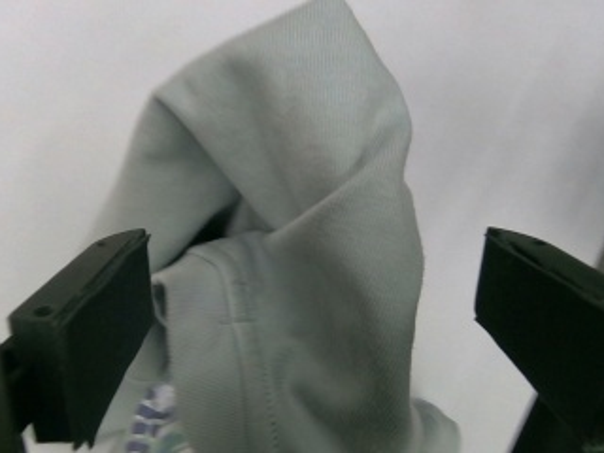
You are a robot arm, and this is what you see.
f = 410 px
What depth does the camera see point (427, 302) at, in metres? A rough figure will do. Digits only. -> 0.27
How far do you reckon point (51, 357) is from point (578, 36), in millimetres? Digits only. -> 414
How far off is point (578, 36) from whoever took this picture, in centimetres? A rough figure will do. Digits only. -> 34
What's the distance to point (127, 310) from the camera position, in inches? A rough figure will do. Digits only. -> 3
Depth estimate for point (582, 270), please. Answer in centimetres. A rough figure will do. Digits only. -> 7
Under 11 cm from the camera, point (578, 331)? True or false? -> true
